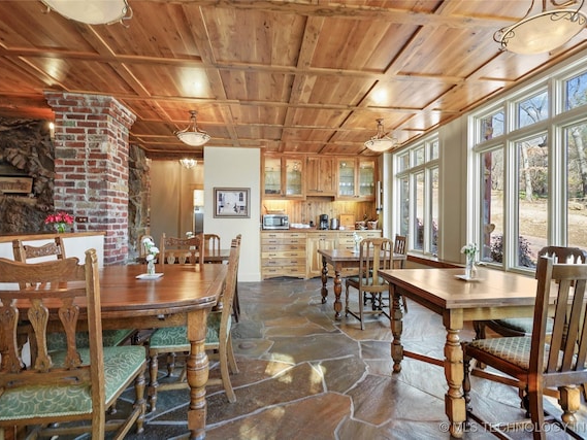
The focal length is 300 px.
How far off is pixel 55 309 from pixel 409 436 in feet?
6.05

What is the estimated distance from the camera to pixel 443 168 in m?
4.34

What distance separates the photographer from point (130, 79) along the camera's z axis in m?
3.01

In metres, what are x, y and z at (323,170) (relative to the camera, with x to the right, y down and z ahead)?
(0.64, -1.05, 6.31)

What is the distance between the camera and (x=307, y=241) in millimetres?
5852

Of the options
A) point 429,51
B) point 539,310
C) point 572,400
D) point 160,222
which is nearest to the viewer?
point 539,310

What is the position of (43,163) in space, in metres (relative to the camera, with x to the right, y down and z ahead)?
(-4.28, -0.98, 5.18)

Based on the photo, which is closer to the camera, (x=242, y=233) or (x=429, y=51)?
(x=429, y=51)

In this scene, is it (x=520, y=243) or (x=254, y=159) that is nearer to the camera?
(x=520, y=243)

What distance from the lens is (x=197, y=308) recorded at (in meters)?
1.45

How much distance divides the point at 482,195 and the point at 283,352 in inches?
124

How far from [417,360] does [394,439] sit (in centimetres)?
79

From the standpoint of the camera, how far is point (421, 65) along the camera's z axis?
273 cm

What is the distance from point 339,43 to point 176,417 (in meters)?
2.87

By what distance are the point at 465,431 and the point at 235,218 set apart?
15.3 ft

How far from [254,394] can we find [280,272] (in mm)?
3800

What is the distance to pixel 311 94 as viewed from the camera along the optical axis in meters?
3.35

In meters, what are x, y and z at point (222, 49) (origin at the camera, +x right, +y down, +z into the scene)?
(-0.59, -1.42, 2.50)

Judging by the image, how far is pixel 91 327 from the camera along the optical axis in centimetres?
113

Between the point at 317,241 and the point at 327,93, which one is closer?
the point at 327,93

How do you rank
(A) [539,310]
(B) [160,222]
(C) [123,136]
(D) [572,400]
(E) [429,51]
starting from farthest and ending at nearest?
(B) [160,222] → (C) [123,136] → (E) [429,51] → (D) [572,400] → (A) [539,310]

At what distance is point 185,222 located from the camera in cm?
824

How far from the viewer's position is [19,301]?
1425mm
